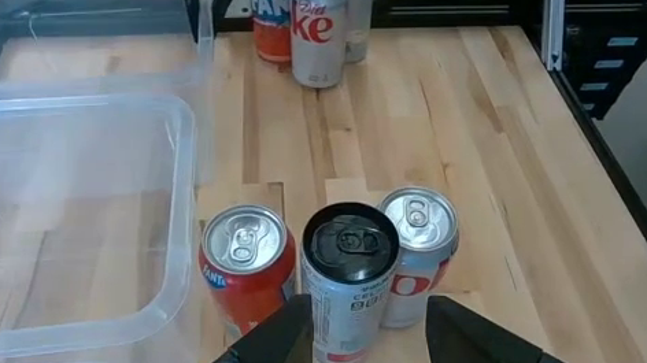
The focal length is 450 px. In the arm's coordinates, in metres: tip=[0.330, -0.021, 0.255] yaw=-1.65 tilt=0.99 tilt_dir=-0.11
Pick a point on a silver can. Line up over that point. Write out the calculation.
Silver can: at (322, 10)
Where the gripper would land: below the image
Gap right in the image: about -0.014 m
Gap up in the image: about 0.424 m
Image right, in the arm's axes = (cos(yaw), sin(yaw)) = (cos(-1.65), sin(-1.65)) = (-0.079, -0.997)
Image up, in the arm's axes = (-sin(yaw), cos(yaw)) = (0.997, -0.079)
Move = gap right * image right + gap up * image up = -0.014 * (-0.079, -0.997) + 0.424 * (0.997, -0.079) = (0.424, -0.020) m
Goal = tip + move = (0.330, -0.021) + (0.424, -0.020) = (0.754, -0.041) m
Distance to move = sqrt(0.424^2 + (-0.020)^2) = 0.424 m
Lined up to begin with (within 0.02 m)? 0.424 >= 0.02, so no
